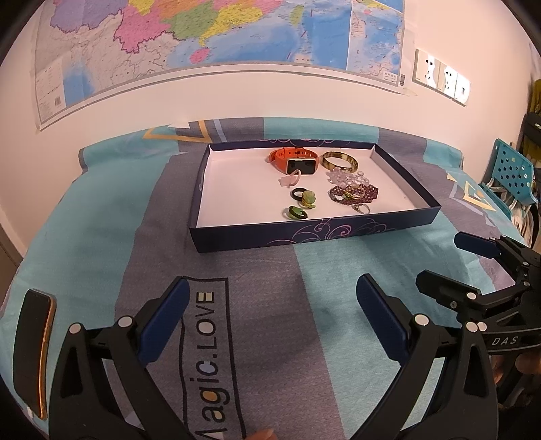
Looking through the camera, the spot at pixel <215, 350> is about 4.8 inches away.
Comparing how far the spot at pixel <269, 207> and the spot at pixel <209, 284> are from the camera, the nearer is the spot at pixel <209, 284>.
The distance from the camera to the spot at pixel <431, 147> is 16.4 inches.
The actual distance between the spot at pixel <215, 350> and the spot at pixel <209, 284> is close to 2.2 inches.
The range from the camera to the spot at pixel <122, 218> is 8.3 inches.
